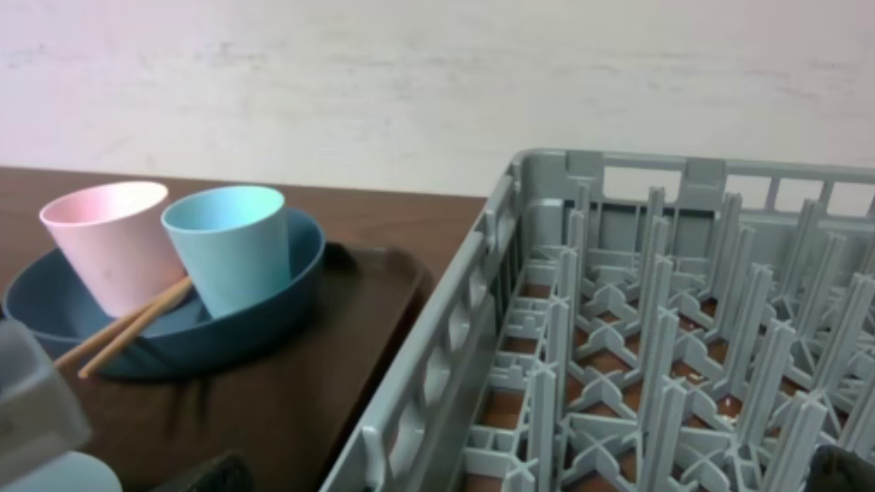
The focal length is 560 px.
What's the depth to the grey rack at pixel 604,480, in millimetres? 286 millimetres.
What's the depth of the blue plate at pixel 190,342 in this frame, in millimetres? 337 millimetres.
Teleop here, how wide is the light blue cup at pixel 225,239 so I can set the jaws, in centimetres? 6.9 centimetres.
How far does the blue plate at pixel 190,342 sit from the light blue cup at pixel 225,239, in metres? 0.066 metres.
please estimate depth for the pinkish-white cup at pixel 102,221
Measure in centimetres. 35.1 centimetres.
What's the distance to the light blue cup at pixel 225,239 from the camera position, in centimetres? 34.6 centimetres.
